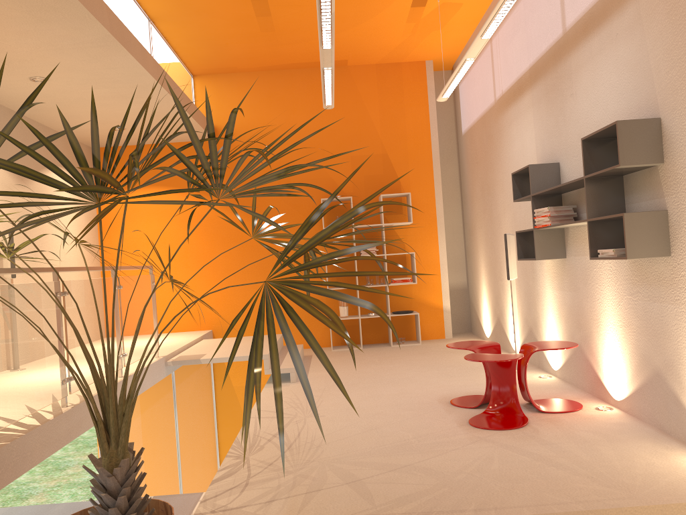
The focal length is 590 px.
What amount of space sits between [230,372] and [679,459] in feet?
19.8

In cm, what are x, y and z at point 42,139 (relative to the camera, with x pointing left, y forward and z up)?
(91, 181, 36)

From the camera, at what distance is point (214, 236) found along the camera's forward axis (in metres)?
8.15

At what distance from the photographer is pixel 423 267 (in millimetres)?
8198

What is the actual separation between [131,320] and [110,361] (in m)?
2.45

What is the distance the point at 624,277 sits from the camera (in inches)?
154

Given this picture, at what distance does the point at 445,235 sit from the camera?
871cm

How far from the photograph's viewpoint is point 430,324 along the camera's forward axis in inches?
322

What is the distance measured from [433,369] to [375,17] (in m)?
3.90

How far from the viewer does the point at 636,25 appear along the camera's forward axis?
3557 mm

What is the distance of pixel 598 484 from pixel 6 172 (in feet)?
19.1

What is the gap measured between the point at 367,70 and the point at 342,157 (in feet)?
4.11

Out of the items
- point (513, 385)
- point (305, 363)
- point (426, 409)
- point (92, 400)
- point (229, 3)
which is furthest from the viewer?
point (305, 363)

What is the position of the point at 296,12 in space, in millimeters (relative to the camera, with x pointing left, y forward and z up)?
(498, 6358, 2621)

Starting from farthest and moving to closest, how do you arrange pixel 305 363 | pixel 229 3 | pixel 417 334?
pixel 417 334 > pixel 305 363 > pixel 229 3

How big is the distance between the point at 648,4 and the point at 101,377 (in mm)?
3588

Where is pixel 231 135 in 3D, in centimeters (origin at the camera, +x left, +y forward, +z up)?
(41, 220, 45)

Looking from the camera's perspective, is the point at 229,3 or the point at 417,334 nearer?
the point at 229,3

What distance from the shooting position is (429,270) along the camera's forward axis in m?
8.20

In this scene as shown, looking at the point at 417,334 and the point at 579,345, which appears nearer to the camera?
the point at 579,345

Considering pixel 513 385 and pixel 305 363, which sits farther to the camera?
pixel 305 363

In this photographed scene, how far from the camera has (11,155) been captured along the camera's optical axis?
19.8 feet

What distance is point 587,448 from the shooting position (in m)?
3.38
